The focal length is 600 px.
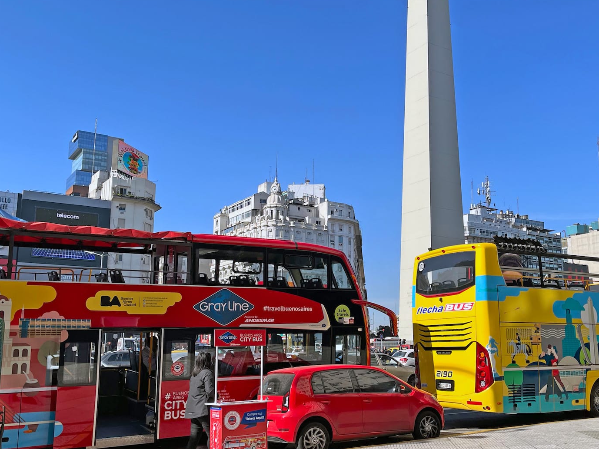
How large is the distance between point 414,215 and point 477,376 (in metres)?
23.7

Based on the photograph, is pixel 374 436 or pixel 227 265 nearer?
pixel 374 436

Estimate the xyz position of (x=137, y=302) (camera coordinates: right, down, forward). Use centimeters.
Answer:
(-290, 141, 1098)

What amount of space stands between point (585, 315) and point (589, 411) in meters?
2.43

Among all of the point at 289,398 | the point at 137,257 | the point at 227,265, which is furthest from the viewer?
the point at 137,257

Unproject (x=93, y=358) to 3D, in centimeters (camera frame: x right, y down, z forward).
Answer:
(-354, 233, 1057)

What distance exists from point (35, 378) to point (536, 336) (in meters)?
9.87

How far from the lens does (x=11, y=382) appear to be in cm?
1000

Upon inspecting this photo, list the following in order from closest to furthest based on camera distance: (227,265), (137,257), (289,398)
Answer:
(289,398) → (227,265) → (137,257)

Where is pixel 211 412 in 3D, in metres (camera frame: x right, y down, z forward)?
(-1.22, 2.64, 8.42)

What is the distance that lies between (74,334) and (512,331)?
8.57m

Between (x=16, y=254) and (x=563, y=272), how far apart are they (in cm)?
1123

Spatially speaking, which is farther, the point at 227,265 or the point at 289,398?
the point at 227,265

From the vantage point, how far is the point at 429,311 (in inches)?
535

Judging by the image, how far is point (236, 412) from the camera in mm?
8251

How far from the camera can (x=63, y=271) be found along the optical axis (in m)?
11.2

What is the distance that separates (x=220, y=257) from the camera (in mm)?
12028

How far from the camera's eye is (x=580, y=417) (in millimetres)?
14341

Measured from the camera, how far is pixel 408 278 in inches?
1413

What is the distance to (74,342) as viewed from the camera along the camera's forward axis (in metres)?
10.5

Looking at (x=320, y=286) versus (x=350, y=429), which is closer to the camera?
(x=350, y=429)

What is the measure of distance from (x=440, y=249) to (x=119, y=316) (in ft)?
23.2

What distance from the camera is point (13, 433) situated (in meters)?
9.86
